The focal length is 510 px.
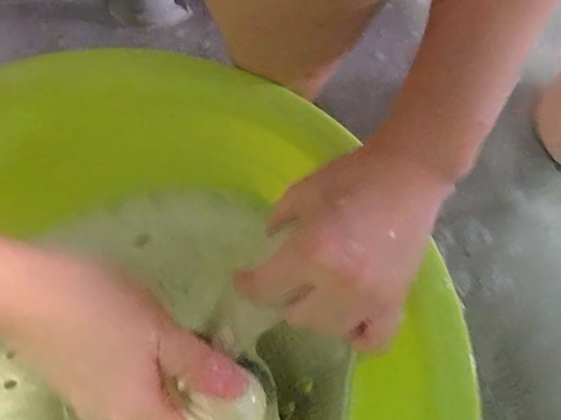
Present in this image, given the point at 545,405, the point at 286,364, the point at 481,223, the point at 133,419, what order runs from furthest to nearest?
the point at 481,223 → the point at 545,405 → the point at 286,364 → the point at 133,419

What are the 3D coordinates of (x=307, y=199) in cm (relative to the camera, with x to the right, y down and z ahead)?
(1.6, -0.6, 27.9)

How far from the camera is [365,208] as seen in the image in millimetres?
263

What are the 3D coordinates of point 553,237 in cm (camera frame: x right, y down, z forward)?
(27.0, 2.7, 48.0)

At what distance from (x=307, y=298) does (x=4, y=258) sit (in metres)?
0.15

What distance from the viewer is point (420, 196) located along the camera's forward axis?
0.890 feet

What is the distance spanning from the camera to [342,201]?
267mm

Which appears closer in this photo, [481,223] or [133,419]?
[133,419]

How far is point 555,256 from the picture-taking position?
0.47 meters

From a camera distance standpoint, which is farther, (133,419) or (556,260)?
(556,260)

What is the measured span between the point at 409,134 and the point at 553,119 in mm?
270

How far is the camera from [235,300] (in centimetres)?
30.9

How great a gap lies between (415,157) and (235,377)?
0.515 ft

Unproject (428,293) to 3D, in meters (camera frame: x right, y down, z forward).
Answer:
(0.088, 0.049, 0.298)

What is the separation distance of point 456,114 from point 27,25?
0.60 m

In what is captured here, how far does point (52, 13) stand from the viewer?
65.3 centimetres

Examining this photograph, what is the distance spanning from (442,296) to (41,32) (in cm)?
59.3

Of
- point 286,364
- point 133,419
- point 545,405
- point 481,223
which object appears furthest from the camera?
point 481,223

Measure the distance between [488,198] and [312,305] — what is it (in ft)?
0.95

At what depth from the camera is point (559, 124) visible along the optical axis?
45.0cm

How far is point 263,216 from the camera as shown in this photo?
470mm

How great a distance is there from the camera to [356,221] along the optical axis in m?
0.26
